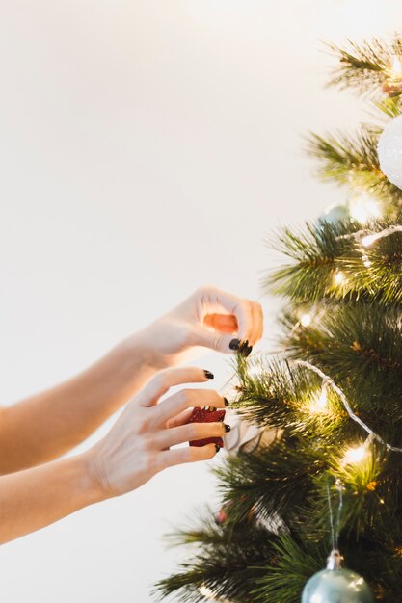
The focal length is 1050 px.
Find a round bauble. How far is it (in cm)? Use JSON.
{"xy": [336, 588], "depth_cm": 99.2}
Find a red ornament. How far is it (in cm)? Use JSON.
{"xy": [206, 419], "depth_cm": 123.2}
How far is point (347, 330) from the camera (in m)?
1.18
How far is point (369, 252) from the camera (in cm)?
120.9
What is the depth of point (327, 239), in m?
1.28
